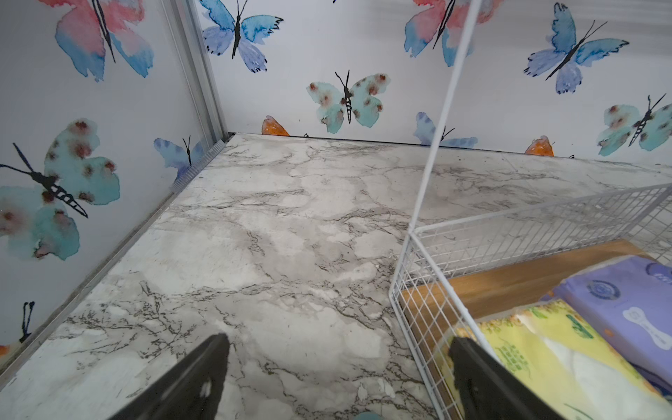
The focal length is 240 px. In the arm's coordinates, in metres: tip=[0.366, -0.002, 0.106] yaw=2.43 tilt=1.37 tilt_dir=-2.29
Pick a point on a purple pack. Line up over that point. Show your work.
Purple pack: at (612, 305)
Where the gripper would land: (333, 417)
Gap right in the image ≈ 0.162 m
Gap up in the image ≈ 0.034 m
Image right, in the arm's axes = (cos(yaw), sin(yaw)) = (cos(2.43), sin(2.43)) = (-0.757, 0.653)
Image up, in the arm's axes = (-sin(yaw), cos(yaw)) = (-0.653, -0.757)
Move = gap right · image right + gap up · image up = 0.162 · (-0.757, 0.653) + 0.034 · (-0.653, -0.757) = (-0.145, 0.080) m
Target = tip + move = (0.366, -0.002) + (-0.145, 0.080) = (0.221, 0.078) m
Distance to move = √((-0.145)² + 0.080²) = 0.166 m
Lined up before moving (within 0.02 m)? 0.166 ≥ 0.02, so no
